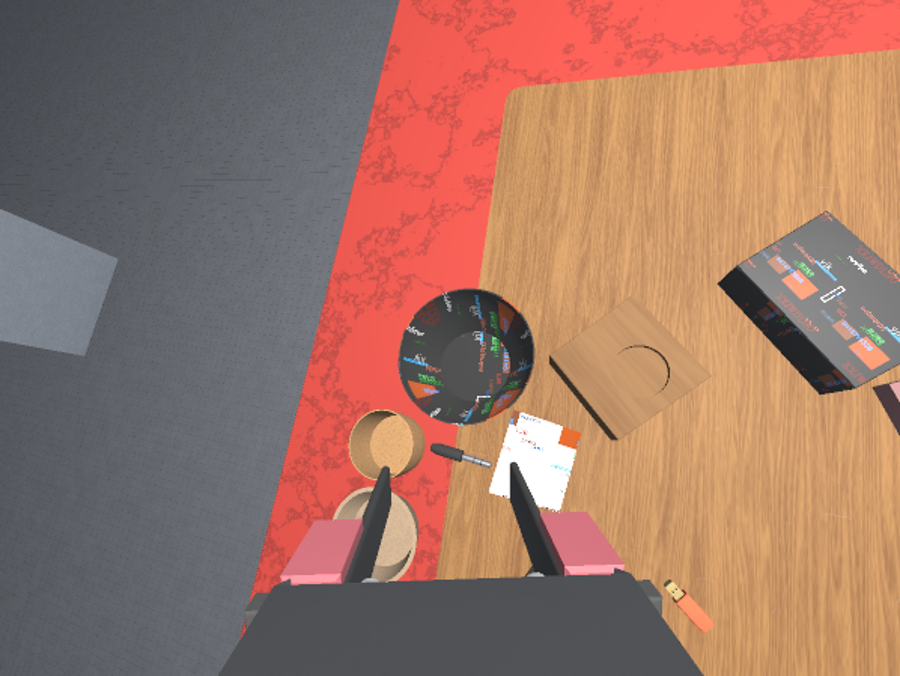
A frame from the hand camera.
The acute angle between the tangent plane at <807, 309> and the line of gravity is 90°.
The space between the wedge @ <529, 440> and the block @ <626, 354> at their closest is 1.7 centimeters.
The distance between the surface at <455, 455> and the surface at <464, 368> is 8.9 centimeters.
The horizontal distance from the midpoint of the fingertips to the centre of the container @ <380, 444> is 12.0 centimeters.
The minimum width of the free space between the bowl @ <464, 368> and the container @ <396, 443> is 2.6 centimeters.
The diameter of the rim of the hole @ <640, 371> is 4.5 centimeters.
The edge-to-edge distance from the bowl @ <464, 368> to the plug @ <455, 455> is 4.1 centimeters.
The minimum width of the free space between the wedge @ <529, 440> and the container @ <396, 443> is 7.8 centimeters.
